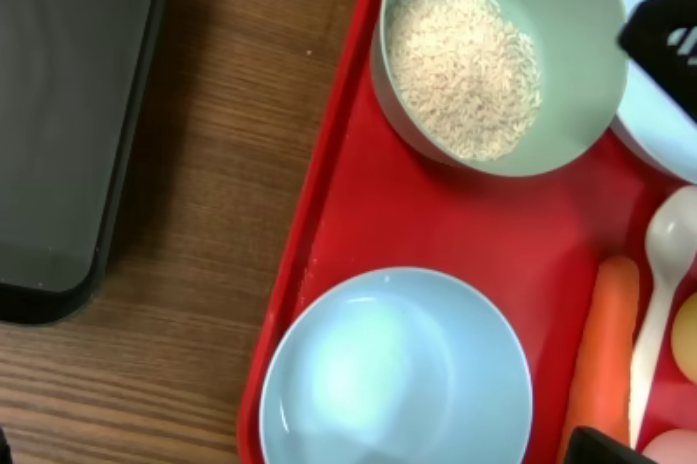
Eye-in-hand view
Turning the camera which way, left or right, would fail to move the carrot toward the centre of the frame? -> Left
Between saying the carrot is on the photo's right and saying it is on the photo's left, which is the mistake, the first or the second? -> The second
